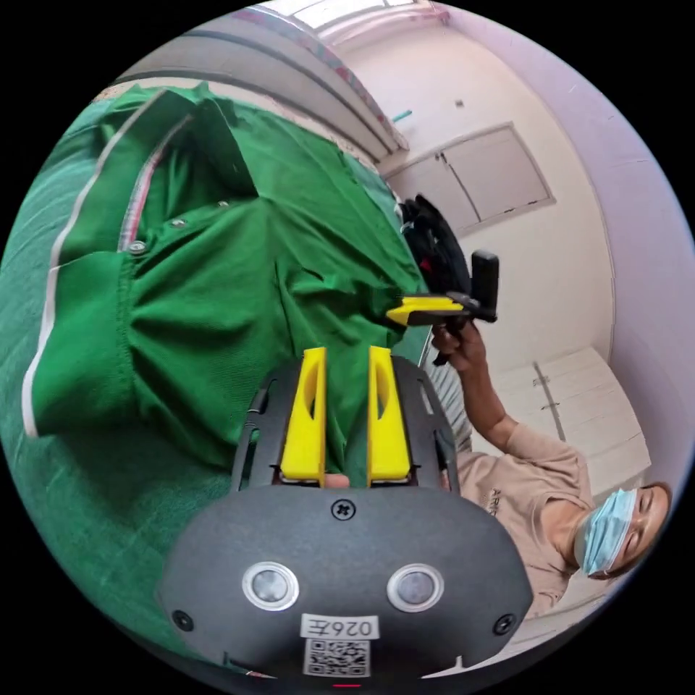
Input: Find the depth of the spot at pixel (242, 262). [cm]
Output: 26.6
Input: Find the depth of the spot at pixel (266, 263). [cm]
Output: 29.9
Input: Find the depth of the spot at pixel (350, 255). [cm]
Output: 55.7
